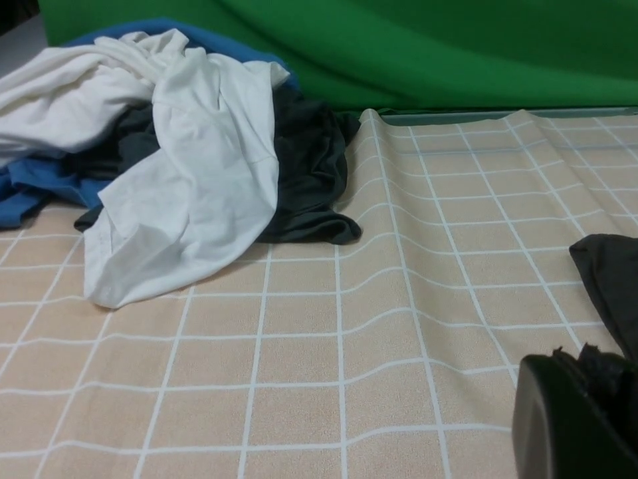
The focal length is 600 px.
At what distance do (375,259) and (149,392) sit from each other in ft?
0.546

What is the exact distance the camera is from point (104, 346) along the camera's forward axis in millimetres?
354

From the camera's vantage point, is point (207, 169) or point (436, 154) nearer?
point (207, 169)

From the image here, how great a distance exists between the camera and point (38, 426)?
30.7cm

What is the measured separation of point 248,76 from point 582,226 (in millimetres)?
298

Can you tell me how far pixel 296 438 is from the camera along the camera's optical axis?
0.959 ft

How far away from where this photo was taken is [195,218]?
0.415 metres

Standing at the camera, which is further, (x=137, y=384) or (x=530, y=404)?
(x=137, y=384)

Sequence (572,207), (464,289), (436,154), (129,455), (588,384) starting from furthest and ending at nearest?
(436,154) → (572,207) → (464,289) → (129,455) → (588,384)

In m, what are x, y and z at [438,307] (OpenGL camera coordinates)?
(0.074, -0.042, -0.367)

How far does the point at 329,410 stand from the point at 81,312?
6.95 inches

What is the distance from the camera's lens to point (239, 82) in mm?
518

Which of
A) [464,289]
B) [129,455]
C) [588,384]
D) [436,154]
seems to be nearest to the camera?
[588,384]

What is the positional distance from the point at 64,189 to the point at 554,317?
1.229 ft

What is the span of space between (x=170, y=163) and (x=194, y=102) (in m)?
0.057

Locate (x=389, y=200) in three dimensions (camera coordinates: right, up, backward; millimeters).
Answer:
(54, 30, -458)

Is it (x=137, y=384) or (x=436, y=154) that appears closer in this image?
(x=137, y=384)

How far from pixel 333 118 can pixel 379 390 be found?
31.5 cm

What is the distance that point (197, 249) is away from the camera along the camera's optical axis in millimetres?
407

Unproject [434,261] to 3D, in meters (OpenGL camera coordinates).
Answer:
(0.080, -0.015, -0.411)

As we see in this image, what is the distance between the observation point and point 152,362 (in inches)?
13.45

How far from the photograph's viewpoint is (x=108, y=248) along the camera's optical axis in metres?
0.397

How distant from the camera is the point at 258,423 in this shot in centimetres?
30.2
